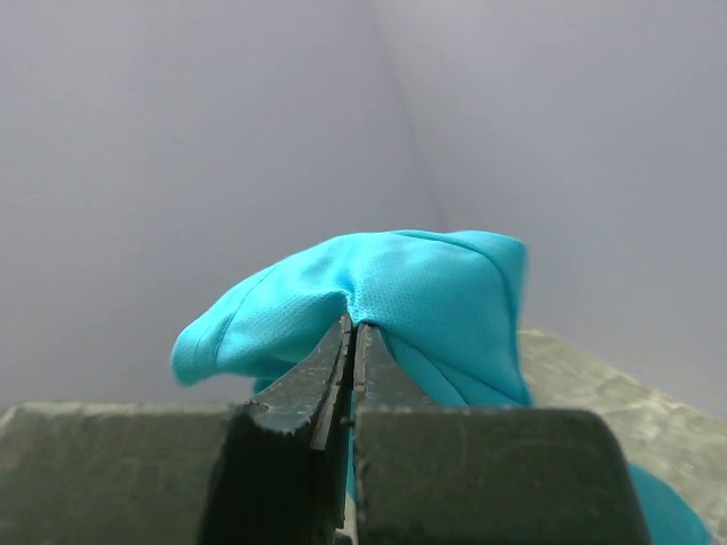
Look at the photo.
1. Need to know the nearer one: pixel (x=333, y=41) or the hanging t-shirt near (x=426, y=298).
hanging t-shirt near (x=426, y=298)
2. Let me know the depth of pixel (x=705, y=408). I need it in cm. Digits only.
65.0
3. Tell me the distance from the viewpoint to pixel (x=211, y=95). I need it in cm. Digits only.
65.4
